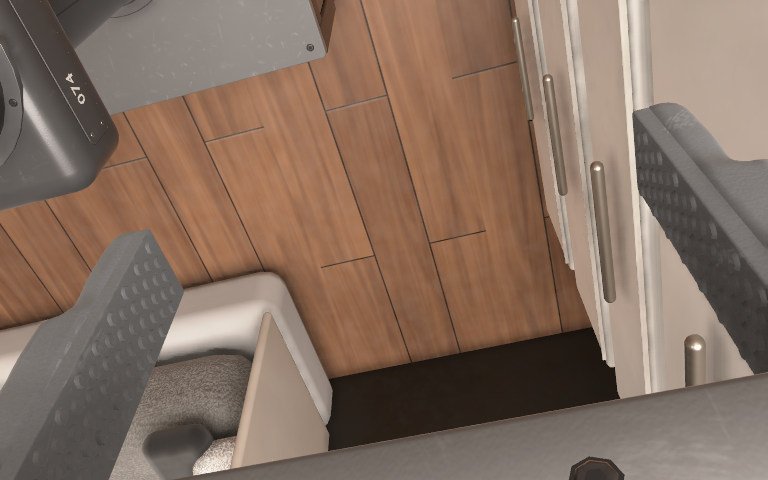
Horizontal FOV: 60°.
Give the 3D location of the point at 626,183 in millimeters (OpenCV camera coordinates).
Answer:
(222, -52, 613)

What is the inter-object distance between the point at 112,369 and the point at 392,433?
1.499 meters

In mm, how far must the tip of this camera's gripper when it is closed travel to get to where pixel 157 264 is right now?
55

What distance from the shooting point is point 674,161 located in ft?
0.396

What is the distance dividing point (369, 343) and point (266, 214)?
44.8 centimetres

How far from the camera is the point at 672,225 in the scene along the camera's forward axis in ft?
0.424

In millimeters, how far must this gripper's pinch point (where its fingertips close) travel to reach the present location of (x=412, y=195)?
1305

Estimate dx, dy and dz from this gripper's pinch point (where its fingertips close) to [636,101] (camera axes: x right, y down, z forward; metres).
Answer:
(0.197, -0.102, 0.372)

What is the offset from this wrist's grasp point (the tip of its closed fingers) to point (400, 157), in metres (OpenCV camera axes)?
(0.033, -0.165, 1.248)

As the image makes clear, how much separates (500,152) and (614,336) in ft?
1.996

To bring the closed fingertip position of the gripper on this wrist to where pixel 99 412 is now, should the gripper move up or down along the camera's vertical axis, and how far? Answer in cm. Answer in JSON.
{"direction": "down", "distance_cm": 3.9}

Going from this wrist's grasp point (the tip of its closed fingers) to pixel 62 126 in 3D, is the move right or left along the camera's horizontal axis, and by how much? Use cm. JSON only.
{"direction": "left", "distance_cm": 23.1}

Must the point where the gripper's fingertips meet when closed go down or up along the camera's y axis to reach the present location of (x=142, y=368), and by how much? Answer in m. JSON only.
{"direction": "down", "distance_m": 0.034}

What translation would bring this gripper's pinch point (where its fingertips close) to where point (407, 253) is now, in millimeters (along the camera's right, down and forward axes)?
(53, 38, 1388)

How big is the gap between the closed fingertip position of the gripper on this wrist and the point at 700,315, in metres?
0.398

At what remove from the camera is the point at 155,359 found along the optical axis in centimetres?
14.6

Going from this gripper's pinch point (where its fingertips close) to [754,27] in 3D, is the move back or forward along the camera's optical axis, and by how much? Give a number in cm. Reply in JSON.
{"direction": "forward", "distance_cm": 14.5}

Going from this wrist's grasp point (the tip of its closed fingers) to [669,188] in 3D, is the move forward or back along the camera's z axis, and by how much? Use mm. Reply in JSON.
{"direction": "back", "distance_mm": 29}

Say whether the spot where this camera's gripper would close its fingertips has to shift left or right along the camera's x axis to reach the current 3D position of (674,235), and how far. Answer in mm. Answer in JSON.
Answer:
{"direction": "right", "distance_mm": 54}

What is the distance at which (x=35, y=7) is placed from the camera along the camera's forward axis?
18.62 inches
